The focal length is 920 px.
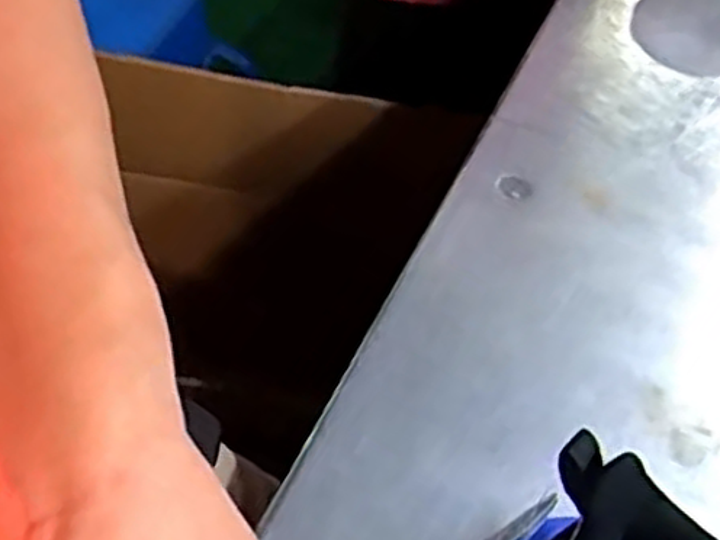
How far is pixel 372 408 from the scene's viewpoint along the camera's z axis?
0.421 metres

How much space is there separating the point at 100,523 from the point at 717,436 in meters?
0.317

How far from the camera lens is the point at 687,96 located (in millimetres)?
567

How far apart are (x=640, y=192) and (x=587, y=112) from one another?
6.3 cm

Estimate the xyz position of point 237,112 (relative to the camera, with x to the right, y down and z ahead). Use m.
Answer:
(-0.119, -0.153, 0.889)

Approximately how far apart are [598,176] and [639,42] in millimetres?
138

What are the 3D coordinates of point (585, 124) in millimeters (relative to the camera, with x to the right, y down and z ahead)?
(134, -87, 550)

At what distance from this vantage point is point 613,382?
441 mm

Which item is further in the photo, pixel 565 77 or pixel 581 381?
pixel 565 77

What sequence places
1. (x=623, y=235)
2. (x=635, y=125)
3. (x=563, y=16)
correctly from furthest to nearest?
(x=563, y=16) > (x=635, y=125) > (x=623, y=235)

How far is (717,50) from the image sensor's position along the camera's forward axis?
1.999 ft

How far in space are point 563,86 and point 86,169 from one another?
37.2 cm

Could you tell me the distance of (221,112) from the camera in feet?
2.939

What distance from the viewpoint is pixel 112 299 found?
0.232 m

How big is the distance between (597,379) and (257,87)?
51.6 cm

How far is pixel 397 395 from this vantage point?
0.426 m

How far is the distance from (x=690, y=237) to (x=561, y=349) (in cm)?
11.2

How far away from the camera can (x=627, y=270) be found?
48.0 cm

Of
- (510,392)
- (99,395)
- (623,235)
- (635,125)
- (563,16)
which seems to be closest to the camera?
(99,395)

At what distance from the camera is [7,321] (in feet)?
0.779

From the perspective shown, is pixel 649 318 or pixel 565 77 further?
pixel 565 77

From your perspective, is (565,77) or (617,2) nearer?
(565,77)

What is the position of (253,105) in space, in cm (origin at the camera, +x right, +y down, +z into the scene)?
(-10.2, -15.7, 87.3)
